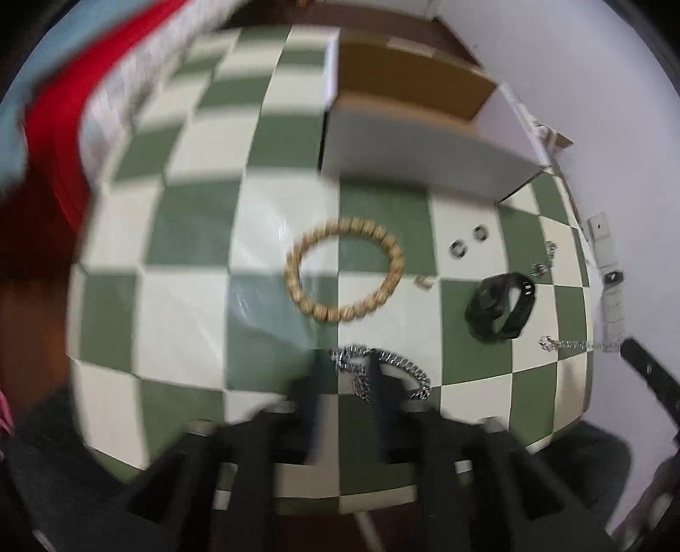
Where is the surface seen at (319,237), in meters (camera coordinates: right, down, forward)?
(-0.015, -0.034, 0.172)

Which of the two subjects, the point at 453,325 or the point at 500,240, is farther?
the point at 500,240

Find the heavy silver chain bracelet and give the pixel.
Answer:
(404,364)

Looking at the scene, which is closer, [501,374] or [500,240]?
[501,374]

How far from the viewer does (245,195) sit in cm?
17.2

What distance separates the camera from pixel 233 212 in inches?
6.61

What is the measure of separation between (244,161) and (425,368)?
20.5cm

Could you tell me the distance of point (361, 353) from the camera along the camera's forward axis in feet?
0.53

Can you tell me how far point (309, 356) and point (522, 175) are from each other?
212 mm

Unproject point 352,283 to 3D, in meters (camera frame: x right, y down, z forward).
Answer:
(0.007, -0.003, 0.171)

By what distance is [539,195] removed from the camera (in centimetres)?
22.6

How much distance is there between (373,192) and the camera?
0.19 meters

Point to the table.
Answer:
(191, 297)

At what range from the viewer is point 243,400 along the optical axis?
14.5 cm

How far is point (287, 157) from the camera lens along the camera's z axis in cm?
18.3

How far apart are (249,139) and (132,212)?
0.12 metres

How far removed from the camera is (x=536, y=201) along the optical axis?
22.3 cm

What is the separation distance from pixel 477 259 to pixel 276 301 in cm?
15.7
